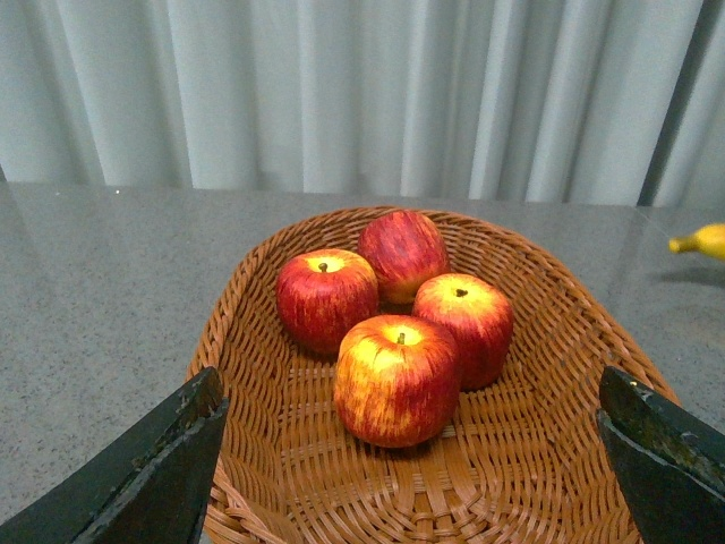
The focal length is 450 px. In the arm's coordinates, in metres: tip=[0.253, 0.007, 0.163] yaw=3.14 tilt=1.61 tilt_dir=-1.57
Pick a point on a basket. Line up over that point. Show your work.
Basket: pixel (517, 470)
Going straight down, the gripper lands: below the image
Error right in the image ≈ 0.078 m
Error up in the image ≈ 0.087 m
Image right, in the arm's axes = (cos(yaw), sin(yaw)) = (cos(3.14), sin(3.14)) = (-1.000, 0.002)
Image up, in the arm's axes = (-sin(yaw), cos(yaw)) = (-0.002, -1.000)
Move = error right × image right + error up × image up = 0.078 × (-1.000, 0.002) + 0.087 × (-0.002, -1.000) = (-0.078, -0.087) m
New position = tip + move = (0.253, 0.007) + (-0.078, -0.087) = (0.175, -0.080) m
Length of the move = √((-0.078)² + (-0.087)²) = 0.117 m
Lined up already (within 0.02 m)? 0.117 ≥ 0.02, so no
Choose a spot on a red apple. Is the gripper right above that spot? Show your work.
Red apple: pixel (325, 286)
Going straight down, the gripper lands: below the image
Error right in the image ≈ -0.031 m
Error up in the image ≈ 0.176 m
Image right, in the arm's axes = (cos(yaw), sin(yaw)) = (cos(3.14), sin(3.14)) = (-1.000, 0.002)
Image up, in the arm's axes = (-sin(yaw), cos(yaw)) = (-0.002, -1.000)
Move = error right × image right + error up × image up = -0.031 × (-1.000, 0.002) + 0.176 × (-0.002, -1.000) = (0.031, -0.176) m
New position = tip + move = (0.253, 0.007) + (0.031, -0.176) = (0.284, -0.169) m
Length of the move = √(0.031² + (-0.176)²) = 0.179 m
Lined up (within 0.02 m)? 0.179 ≥ 0.02, so no
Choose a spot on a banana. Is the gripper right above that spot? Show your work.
Banana: pixel (706, 240)
Going straight down, the gripper lands: below the image
Error right in the image ≈ 0.310 m
Error up in the image ≈ 0.300 m
Image right, in the arm's axes = (cos(yaw), sin(yaw)) = (cos(3.14), sin(3.14)) = (-1.000, 0.002)
Image up, in the arm's axes = (-sin(yaw), cos(yaw)) = (-0.002, -1.000)
Move = error right × image right + error up × image up = 0.310 × (-1.000, 0.002) + 0.300 × (-0.002, -1.000) = (-0.311, -0.299) m
New position = tip + move = (0.253, 0.007) + (-0.311, -0.299) = (-0.058, -0.292) m
Length of the move = √((-0.311)² + (-0.299)²) = 0.431 m
Lined up (within 0.02 m)? 0.431 ≥ 0.02, so no
